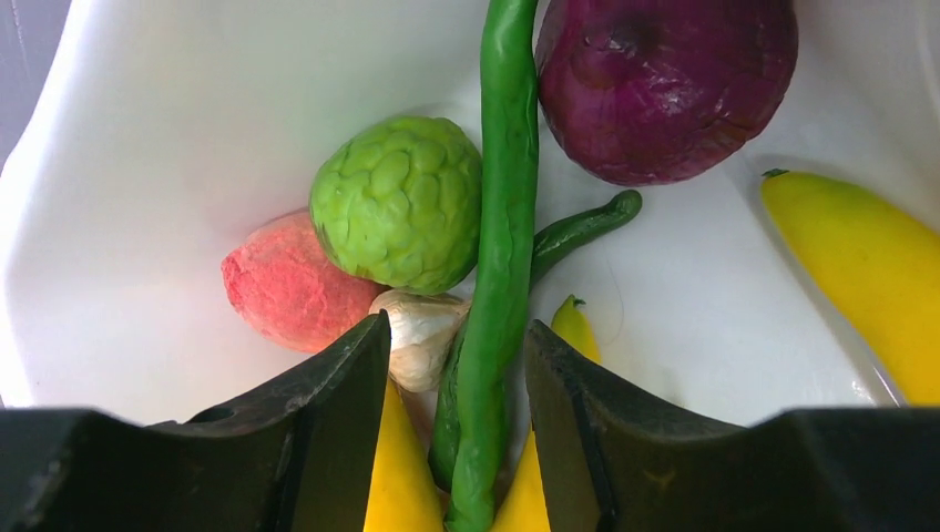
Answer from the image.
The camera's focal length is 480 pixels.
Q: What's the approach-axis offset to the long green toy vegetable at (498,318) from the fingertips, in m?
A: In the gripper's forward direction, the gap from the tips to the long green toy vegetable at (498,318) measures 0.019 m.
Q: In this picture, the long green toy vegetable at (498,318) is left of the gripper or right?
A: Relative to the end effector, the long green toy vegetable at (498,318) falls on the right.
